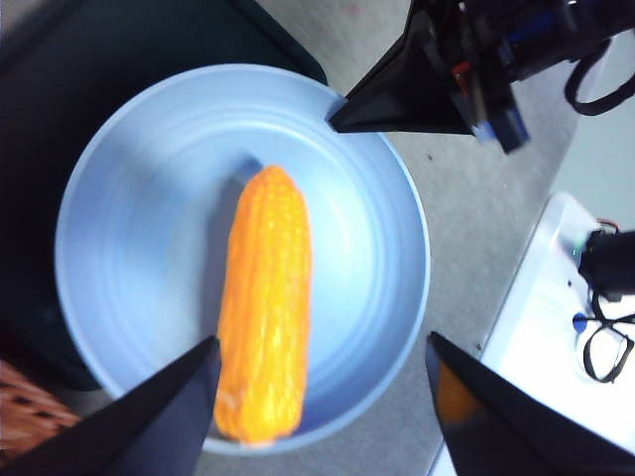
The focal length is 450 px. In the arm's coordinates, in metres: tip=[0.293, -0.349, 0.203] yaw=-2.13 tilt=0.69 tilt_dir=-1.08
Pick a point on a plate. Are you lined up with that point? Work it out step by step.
Plate: pixel (139, 198)
Going straight down, the gripper lands at: (248, 345)
Gap right in the picture ≈ -0.054 m
Gap up in the picture ≈ 0.078 m
Picture right, in the arm's axes = (cos(yaw), sin(yaw)) = (cos(-2.13), sin(-2.13)) = (-0.531, -0.848)
Picture up, in the arm's axes = (-sin(yaw), cos(yaw)) = (0.848, -0.531)
Move = gap right × picture right + gap up × picture up = -0.054 × (-0.531, -0.848) + 0.078 × (0.848, -0.531) = (0.095, 0.004) m
Goal = tip + move = (0.293, -0.349) + (0.095, 0.004) = (0.388, -0.345) m
Length of the move = √(0.095² + 0.004²) = 0.095 m
Lined up (within 0.02 m)? 0.095 ≥ 0.02, so no
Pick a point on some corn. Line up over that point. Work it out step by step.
Corn: pixel (263, 317)
Going straight down, the gripper lands at: (248, 345)
Gap right in the picture ≈ 0.006 m
Gap up in the picture ≈ 0.012 m
Picture right, in the arm's axes = (cos(yaw), sin(yaw)) = (cos(-2.13), sin(-2.13)) = (-0.531, -0.848)
Picture up, in the arm's axes = (-sin(yaw), cos(yaw)) = (0.848, -0.531)
Move = gap right × picture right + gap up × picture up = 0.006 × (-0.531, -0.848) + 0.012 × (0.848, -0.531) = (0.007, -0.011) m
Goal = tip + move = (0.293, -0.349) + (0.007, -0.011) = (0.300, -0.360) m
Length of the move = √(0.007² + (-0.011)²) = 0.013 m
Lined up already (within 0.02 m)? 0.013 < 0.02, so yes
